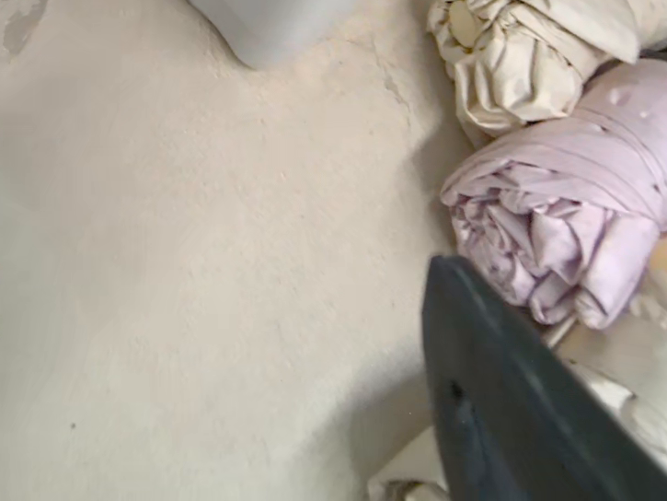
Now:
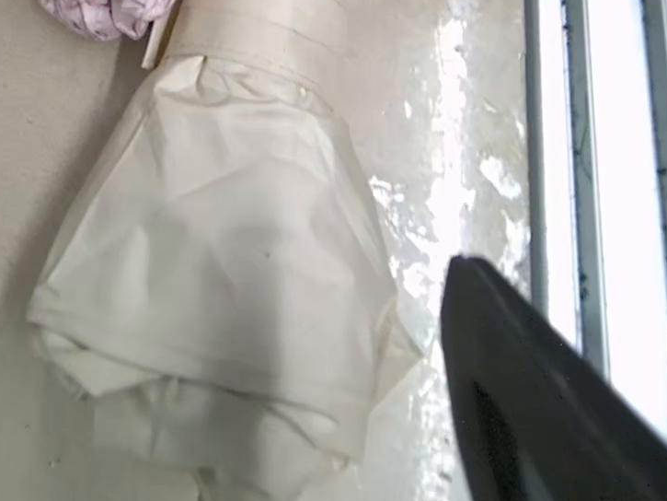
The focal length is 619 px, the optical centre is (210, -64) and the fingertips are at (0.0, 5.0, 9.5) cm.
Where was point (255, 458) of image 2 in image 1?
out of view
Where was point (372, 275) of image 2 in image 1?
out of view
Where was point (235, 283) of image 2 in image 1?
out of view
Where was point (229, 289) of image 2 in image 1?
out of view
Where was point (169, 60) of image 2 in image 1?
[593, 370]
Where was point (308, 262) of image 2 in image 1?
out of view
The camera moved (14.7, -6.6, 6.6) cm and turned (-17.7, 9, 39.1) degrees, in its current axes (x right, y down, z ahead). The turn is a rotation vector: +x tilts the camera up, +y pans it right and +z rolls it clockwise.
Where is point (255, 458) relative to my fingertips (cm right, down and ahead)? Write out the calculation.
Match in image 1: out of view, so can't triangulate
Depth by eye ≈ 13.9 cm
Right of the camera ≈ 1.0 cm
Down from the camera ≈ 11.0 cm
From the fingertips = (right, down, depth) − fingertips = (1.0, 11.0, 13.9) − (0.0, 5.0, 9.5) = (1.0, 6.0, 4.4) cm
If I closed now, would that point be between the fingertips? no
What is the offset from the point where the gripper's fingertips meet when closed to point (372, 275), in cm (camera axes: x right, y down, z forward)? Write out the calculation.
Match in image 1: out of view, so can't triangulate
Depth by eye ≈ 16.3 cm
Right of the camera ≈ 4.3 cm
Down from the camera ≈ 8.4 cm
From the fingertips = (right, down, depth) − fingertips = (4.3, 8.4, 16.3) − (0.0, 5.0, 9.5) = (4.3, 3.4, 6.8) cm
If I closed now, would that point be between the fingertips? no
